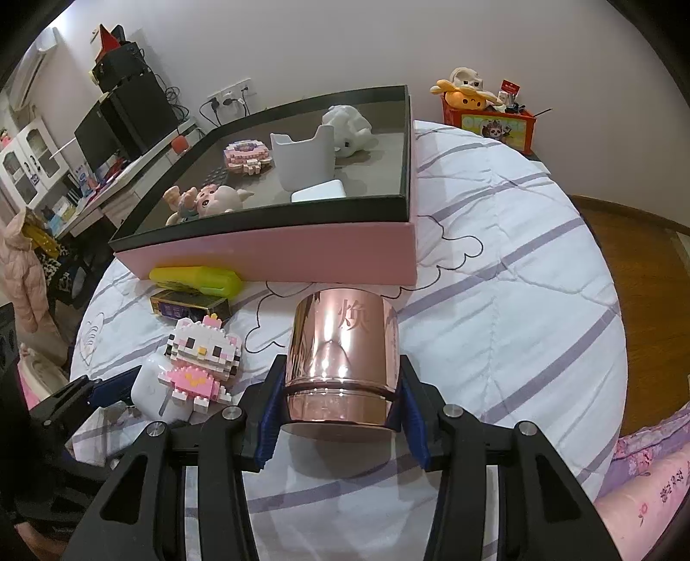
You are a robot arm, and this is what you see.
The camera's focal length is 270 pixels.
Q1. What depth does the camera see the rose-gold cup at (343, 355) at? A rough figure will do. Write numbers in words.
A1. nine centimetres

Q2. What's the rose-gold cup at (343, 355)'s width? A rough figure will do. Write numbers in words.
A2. four centimetres

